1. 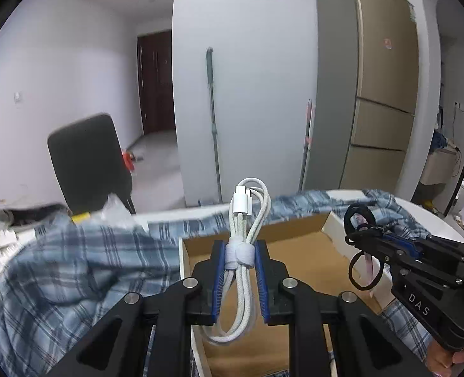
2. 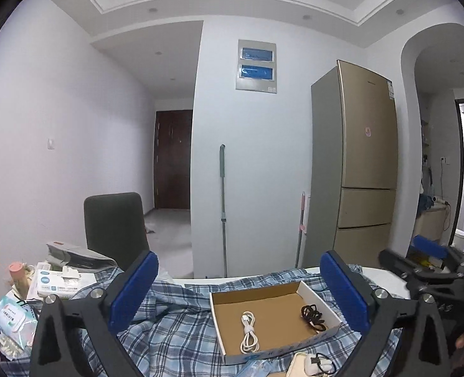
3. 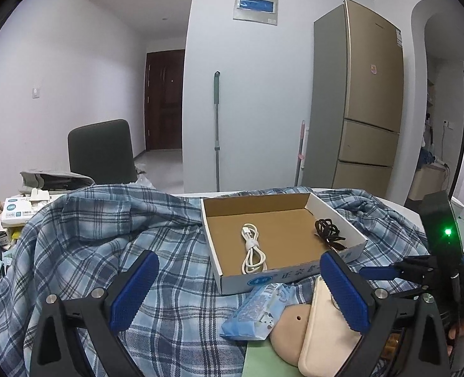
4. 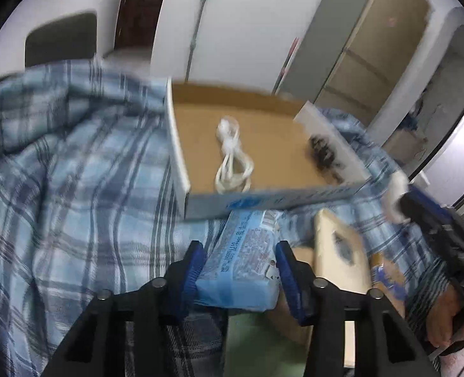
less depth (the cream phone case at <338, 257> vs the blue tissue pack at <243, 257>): the blue tissue pack
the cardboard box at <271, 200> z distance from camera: 160 millimeters
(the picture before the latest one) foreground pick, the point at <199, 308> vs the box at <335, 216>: the point at <199, 308>
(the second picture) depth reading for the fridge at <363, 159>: 979 millimeters
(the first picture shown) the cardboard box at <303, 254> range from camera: 265 millimeters
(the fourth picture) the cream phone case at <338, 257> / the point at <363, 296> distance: 96 millimeters
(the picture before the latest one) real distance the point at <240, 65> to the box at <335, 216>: 1259 millimeters
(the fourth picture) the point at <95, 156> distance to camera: 163 millimeters
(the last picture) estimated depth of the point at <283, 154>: 247 millimeters
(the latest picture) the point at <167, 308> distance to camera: 65 millimeters
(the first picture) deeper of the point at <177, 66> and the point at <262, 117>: the point at <262, 117>
